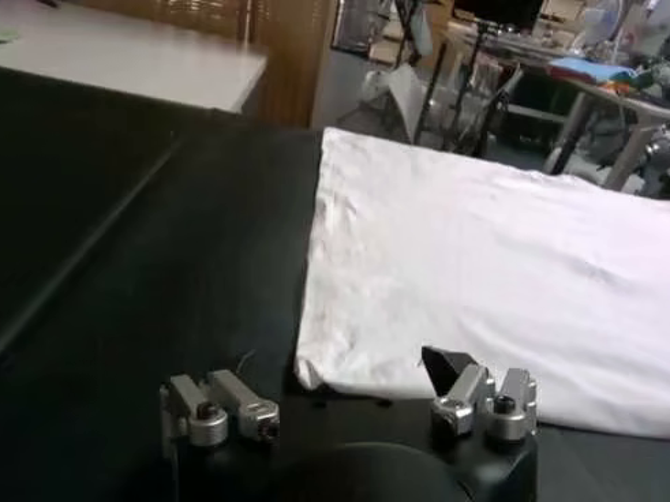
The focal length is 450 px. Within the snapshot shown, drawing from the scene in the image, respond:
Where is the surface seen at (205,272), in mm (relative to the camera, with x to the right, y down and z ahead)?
(-96, 16, 329)

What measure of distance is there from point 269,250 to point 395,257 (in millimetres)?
111

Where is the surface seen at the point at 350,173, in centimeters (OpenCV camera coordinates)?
(1.7, -8.9, 52.3)

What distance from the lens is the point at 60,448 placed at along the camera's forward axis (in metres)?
0.202

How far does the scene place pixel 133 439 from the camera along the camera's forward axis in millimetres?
212

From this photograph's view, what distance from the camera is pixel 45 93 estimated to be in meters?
0.551

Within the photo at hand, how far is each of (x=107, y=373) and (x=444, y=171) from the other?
0.469 meters

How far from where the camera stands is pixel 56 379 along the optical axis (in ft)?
0.754

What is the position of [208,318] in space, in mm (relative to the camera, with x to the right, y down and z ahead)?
(-83, 44, 291)

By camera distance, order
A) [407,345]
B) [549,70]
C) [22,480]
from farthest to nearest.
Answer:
[549,70], [407,345], [22,480]

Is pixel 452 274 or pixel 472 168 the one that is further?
pixel 472 168

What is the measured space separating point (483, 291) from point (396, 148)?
0.303m

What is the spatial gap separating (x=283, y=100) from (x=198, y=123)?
1.975ft

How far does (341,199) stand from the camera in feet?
1.533

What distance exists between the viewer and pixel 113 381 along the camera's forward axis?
0.237m

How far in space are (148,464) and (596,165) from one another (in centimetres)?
316.1

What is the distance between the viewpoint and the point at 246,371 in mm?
261

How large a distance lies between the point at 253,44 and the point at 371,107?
2954mm

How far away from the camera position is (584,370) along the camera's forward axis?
0.325 m

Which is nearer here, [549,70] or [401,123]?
[549,70]

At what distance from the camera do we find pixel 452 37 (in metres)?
3.041

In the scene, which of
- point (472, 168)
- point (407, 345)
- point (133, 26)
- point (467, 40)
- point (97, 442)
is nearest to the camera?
point (97, 442)

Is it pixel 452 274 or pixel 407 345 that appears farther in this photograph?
pixel 452 274
